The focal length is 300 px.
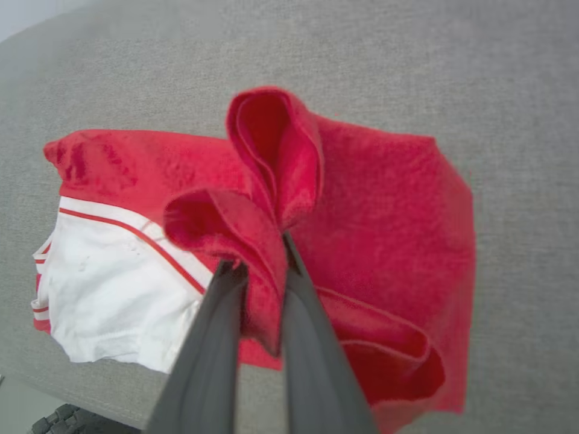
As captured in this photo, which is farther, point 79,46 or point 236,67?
point 79,46

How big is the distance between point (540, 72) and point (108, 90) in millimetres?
354

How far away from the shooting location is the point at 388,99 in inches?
8.04

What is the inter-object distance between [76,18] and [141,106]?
285mm

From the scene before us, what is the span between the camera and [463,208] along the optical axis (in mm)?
174

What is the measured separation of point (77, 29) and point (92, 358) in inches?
16.62

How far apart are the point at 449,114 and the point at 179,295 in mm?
203

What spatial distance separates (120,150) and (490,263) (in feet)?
0.823

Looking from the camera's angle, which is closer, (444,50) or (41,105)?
(444,50)

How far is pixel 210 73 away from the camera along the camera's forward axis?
253mm

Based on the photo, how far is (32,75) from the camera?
1.129 ft

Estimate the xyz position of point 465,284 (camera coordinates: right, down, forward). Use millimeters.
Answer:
(92, 35, 165)

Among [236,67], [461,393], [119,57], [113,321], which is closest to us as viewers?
[461,393]

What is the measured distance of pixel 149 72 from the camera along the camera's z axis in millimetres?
275

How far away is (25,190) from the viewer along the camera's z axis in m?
0.267

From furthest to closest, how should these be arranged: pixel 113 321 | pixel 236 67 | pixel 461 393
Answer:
pixel 236 67
pixel 113 321
pixel 461 393

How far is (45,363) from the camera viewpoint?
0.220 metres

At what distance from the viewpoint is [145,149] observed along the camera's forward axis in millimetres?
211

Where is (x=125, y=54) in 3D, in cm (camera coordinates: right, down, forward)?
(-17.8, -17.7, 29.9)

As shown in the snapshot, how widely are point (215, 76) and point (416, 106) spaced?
16.3 centimetres

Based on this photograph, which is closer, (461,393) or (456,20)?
(461,393)

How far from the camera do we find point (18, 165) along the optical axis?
0.282 m

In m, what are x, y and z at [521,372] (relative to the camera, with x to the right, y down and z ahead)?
(0.114, 0.077, 0.154)
